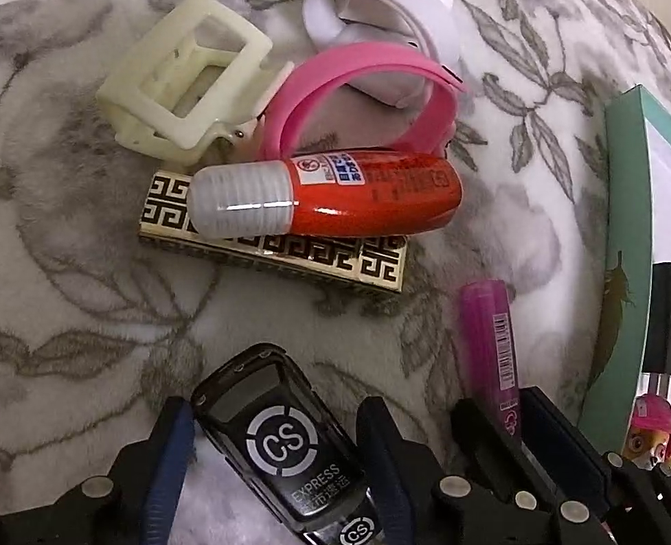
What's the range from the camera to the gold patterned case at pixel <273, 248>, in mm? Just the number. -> 116
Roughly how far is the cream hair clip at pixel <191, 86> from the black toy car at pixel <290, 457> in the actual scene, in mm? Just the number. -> 125
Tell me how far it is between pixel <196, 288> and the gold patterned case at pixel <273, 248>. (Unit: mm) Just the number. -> 28
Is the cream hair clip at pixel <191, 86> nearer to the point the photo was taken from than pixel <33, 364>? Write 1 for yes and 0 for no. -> 0
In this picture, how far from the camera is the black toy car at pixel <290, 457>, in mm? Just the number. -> 101
